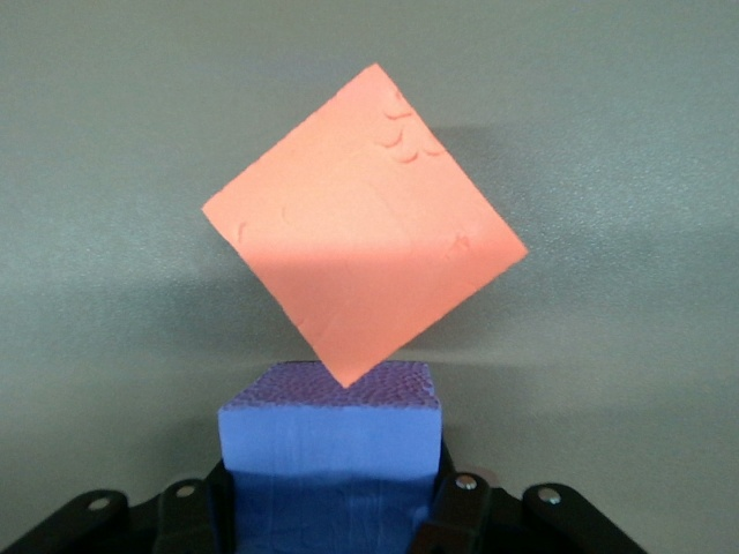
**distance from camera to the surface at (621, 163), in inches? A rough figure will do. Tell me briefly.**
Somewhere near 6 inches.

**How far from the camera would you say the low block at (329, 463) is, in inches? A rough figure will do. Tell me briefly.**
That's 5 inches.

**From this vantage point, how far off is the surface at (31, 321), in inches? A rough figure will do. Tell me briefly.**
7 inches or so.

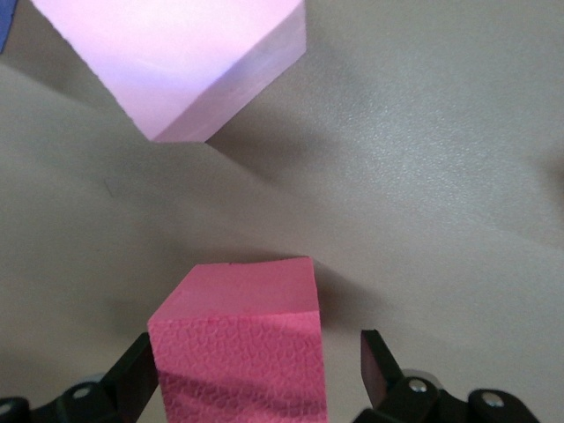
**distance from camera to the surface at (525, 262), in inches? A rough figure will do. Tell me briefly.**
Somewhere near 6 inches.

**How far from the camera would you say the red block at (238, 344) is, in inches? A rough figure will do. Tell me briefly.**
That's 4 inches.

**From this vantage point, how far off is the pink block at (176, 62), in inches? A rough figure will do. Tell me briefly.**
4 inches or so.

